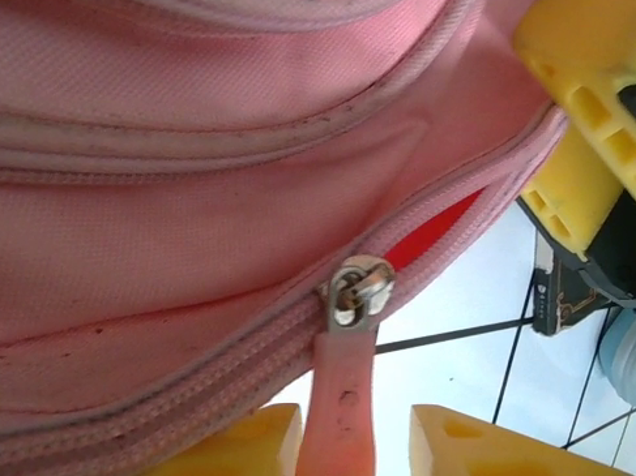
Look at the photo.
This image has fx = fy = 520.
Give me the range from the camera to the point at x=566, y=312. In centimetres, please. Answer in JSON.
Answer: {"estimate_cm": 24.8}
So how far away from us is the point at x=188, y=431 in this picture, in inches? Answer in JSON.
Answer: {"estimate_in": 2.8}
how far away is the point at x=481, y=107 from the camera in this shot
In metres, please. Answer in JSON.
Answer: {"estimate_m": 0.124}
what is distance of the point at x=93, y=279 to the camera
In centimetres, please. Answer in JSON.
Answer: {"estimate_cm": 8.3}
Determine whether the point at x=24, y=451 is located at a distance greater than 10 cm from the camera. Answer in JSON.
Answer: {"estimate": false}
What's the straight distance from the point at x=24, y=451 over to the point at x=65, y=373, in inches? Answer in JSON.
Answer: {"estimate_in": 0.6}
